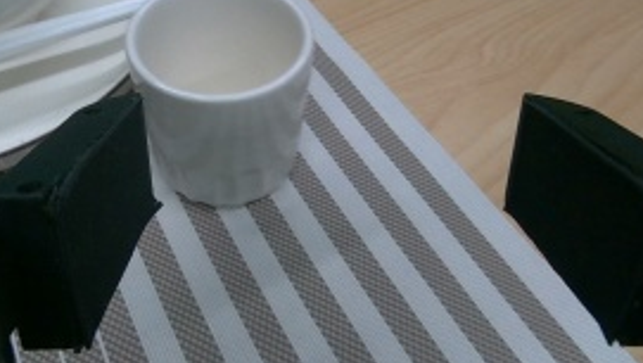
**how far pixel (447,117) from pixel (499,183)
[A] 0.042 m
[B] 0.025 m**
A

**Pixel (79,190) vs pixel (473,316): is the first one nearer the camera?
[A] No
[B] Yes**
B

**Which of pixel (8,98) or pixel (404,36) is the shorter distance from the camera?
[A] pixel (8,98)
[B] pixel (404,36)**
A

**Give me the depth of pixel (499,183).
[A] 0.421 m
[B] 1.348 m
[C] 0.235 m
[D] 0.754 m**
C

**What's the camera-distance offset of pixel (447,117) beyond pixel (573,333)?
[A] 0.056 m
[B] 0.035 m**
A

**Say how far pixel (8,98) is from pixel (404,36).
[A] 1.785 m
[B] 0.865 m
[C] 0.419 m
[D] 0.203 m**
D

